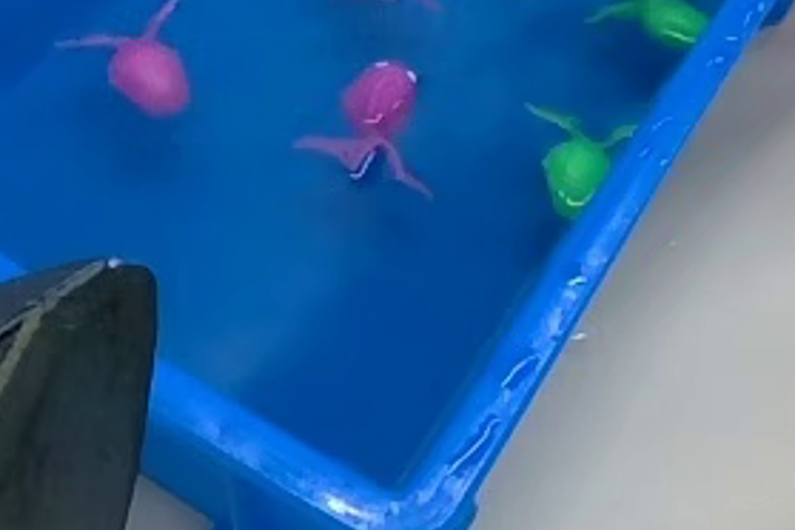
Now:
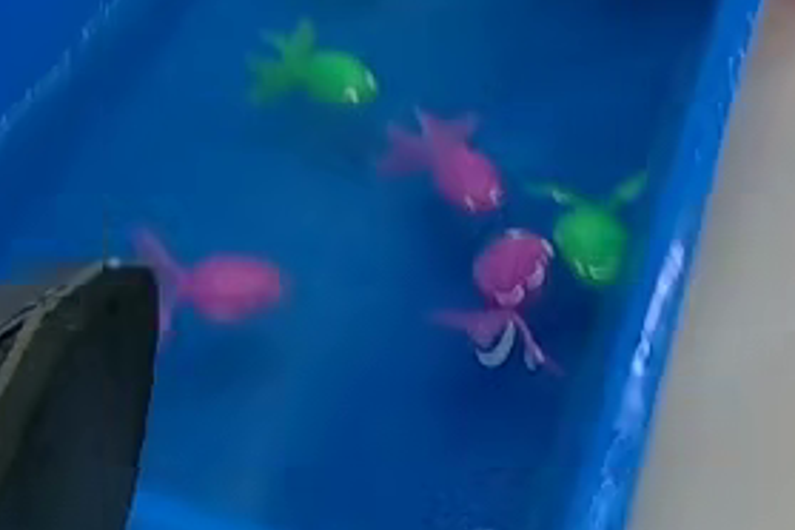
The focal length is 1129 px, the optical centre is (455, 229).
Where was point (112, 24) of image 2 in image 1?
out of view
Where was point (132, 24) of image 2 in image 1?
out of view
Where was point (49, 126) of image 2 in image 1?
out of view
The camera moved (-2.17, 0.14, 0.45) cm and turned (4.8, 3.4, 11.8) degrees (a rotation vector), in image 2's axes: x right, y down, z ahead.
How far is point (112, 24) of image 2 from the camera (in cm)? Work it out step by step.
In image 1: out of view, so can't triangulate
Depth: about 33.6 cm
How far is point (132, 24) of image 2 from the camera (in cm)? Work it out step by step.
In image 1: out of view, so can't triangulate
Depth: about 34.2 cm
